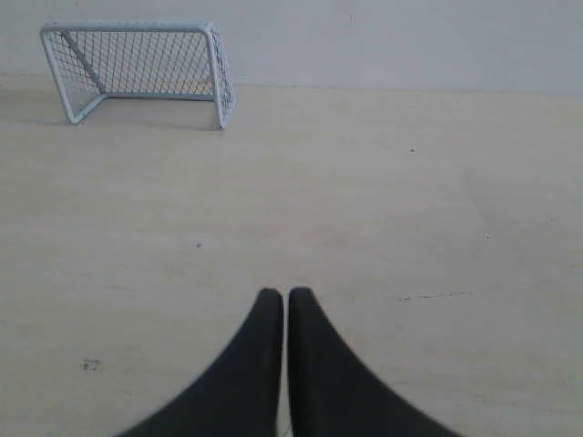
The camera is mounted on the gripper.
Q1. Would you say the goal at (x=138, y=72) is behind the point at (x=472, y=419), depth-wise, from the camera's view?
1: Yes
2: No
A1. 1

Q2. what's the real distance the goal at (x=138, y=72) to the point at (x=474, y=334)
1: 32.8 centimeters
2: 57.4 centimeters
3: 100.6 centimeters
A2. 2

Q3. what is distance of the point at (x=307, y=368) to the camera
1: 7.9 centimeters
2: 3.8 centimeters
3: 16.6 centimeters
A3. 1

